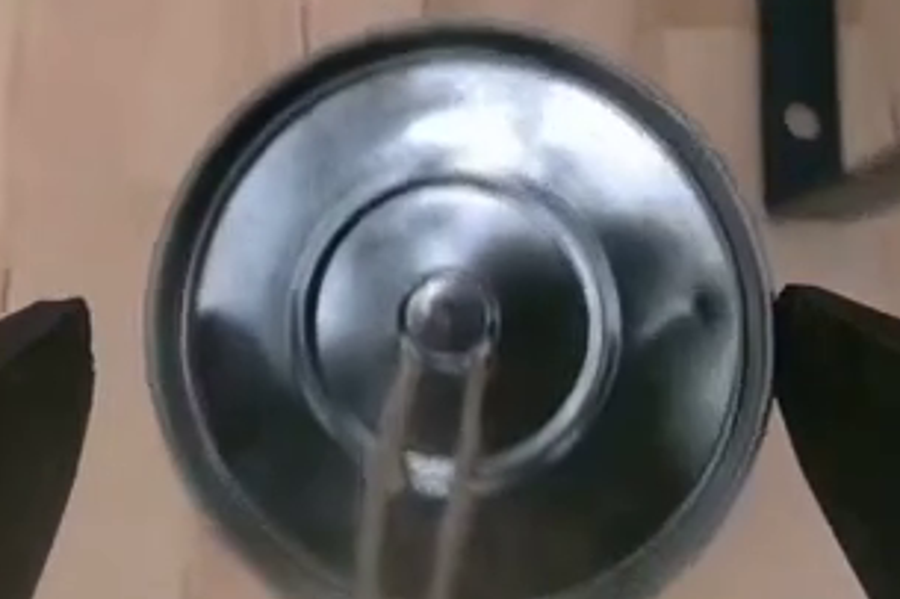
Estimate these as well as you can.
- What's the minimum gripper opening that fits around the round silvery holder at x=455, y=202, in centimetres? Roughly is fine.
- 7 centimetres.
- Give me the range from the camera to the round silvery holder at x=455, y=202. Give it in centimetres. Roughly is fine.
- 10 centimetres.
